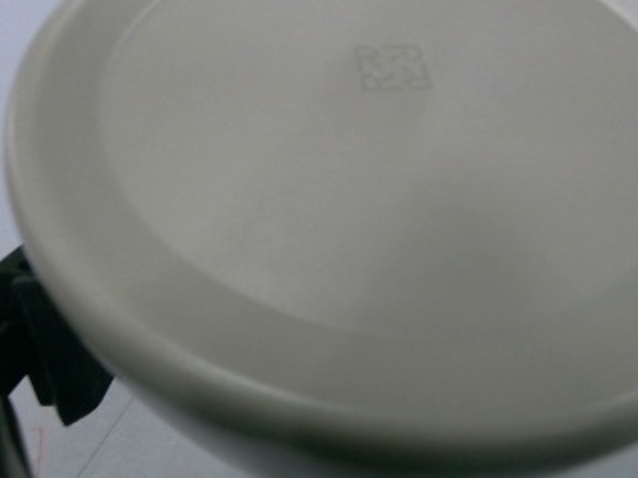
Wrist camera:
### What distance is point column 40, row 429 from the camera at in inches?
6.6 inches.

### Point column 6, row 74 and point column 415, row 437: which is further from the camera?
Point column 6, row 74.

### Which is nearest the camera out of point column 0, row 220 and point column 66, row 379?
Point column 66, row 379.

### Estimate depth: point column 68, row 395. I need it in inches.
3.1 inches.

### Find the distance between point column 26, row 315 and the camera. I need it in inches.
2.9 inches.

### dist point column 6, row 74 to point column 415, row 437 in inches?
13.0 inches.

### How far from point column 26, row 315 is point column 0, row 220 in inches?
7.2 inches.

